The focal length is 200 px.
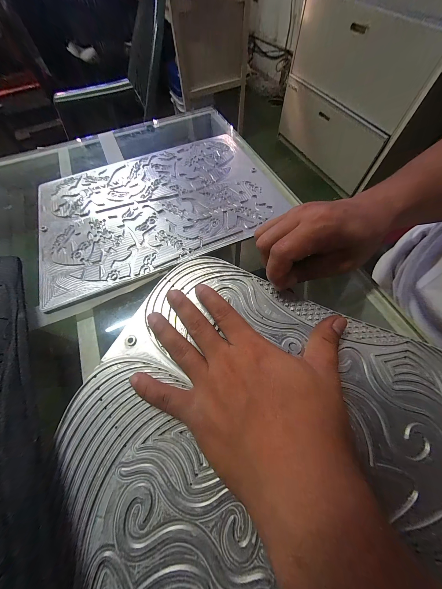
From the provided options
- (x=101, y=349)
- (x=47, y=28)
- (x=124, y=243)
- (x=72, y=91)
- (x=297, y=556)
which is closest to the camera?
(x=297, y=556)

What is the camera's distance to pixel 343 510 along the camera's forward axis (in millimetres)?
78

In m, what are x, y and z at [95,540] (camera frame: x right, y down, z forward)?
(-0.073, 0.143, 0.115)

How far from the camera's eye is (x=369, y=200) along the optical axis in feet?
0.558

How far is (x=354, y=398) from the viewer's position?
0.474ft

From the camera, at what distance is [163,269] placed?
0.661 feet

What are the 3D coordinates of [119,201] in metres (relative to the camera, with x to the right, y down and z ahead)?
(-0.129, -0.118, 0.249)

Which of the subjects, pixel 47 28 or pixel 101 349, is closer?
pixel 101 349

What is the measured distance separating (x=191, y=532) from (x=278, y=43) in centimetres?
299.9

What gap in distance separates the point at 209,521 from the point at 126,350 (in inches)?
4.85

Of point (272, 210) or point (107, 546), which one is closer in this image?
point (107, 546)

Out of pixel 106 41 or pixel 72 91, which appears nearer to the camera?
pixel 72 91

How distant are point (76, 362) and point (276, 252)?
0.621ft

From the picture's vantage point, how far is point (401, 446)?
0.130 m

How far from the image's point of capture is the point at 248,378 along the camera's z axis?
118 mm

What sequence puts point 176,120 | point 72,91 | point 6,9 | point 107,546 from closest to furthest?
point 107,546, point 176,120, point 72,91, point 6,9

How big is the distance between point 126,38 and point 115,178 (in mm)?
1835

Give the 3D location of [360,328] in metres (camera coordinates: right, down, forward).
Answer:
(0.118, 0.029, 0.167)

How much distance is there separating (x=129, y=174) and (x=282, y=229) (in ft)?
0.781

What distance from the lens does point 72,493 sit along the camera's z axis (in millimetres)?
124

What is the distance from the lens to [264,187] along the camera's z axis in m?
0.254

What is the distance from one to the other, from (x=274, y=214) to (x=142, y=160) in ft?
0.683

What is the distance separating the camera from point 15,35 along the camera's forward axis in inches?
37.24
